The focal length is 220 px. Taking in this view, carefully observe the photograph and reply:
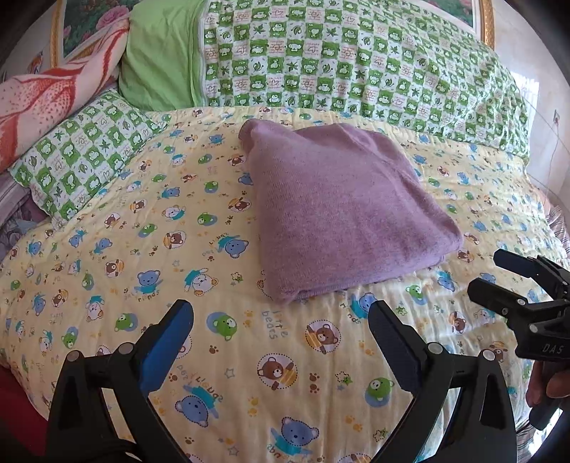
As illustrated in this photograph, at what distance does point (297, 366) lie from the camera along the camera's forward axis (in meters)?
0.153

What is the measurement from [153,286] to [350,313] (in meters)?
0.200

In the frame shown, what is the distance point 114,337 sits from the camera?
6.00 inches

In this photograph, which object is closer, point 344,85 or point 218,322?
point 218,322

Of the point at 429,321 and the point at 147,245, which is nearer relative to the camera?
the point at 429,321

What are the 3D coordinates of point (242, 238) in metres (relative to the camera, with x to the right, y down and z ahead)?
(-0.044, -0.001, 0.254)

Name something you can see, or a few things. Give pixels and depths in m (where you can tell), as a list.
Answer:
- purple knit garment (341,210): 0.206 m
- matching checked pillow (78,156)
- yellow bear-print sheet (106,270): 0.206 m
- green-and-white checked quilt (356,60): 0.358 m
- red-and-pink blanket (46,95)

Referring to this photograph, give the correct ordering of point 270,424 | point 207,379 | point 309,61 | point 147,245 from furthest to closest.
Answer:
point 309,61 > point 147,245 > point 207,379 > point 270,424

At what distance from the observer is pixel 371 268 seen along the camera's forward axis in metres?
0.189

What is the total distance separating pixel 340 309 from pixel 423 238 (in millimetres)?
117

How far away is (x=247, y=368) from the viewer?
0.493 feet

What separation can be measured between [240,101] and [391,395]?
611mm

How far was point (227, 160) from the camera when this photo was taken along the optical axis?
1.179ft

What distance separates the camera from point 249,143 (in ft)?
1.065

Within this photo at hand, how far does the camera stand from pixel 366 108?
44.9 cm

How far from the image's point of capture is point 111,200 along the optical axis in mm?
298

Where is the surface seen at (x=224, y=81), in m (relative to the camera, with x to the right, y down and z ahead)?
(-0.136, -0.379, 0.417)

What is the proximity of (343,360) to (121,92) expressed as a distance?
760mm
